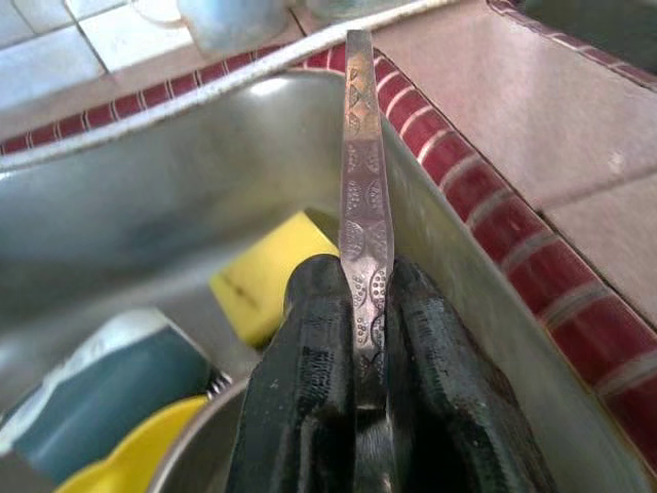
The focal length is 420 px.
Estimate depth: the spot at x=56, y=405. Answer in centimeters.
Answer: 21.7 cm
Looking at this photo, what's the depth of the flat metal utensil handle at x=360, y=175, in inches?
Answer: 4.2 in
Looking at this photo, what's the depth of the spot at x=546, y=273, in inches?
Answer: 4.0 in
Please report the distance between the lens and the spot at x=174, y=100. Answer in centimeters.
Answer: 24.6 cm
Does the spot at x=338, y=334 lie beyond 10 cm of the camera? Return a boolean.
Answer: false
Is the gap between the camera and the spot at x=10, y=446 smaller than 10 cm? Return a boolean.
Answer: false
